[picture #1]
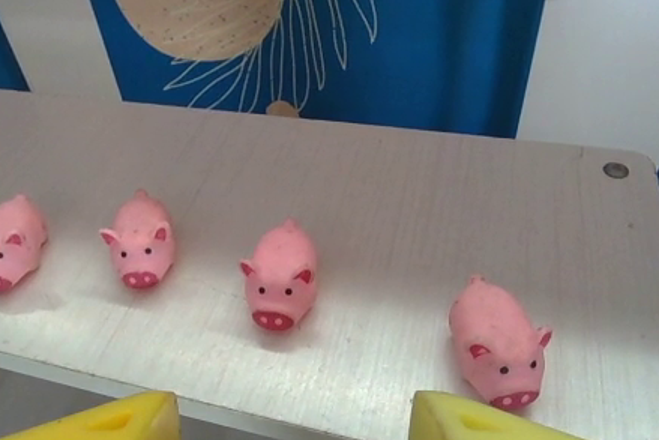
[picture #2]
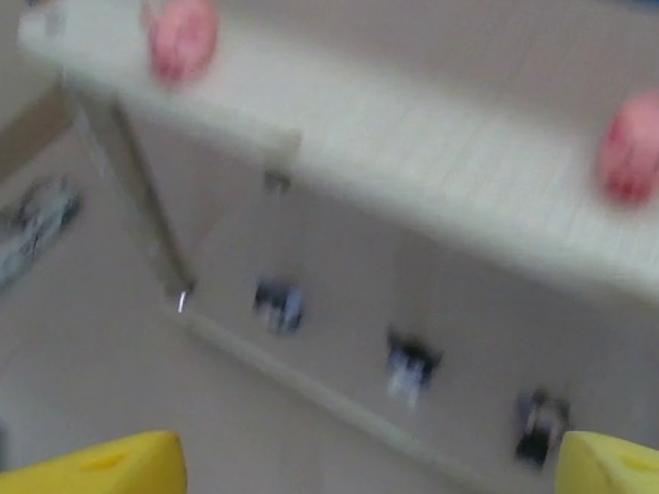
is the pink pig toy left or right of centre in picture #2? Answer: right
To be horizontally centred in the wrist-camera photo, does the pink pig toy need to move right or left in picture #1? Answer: left
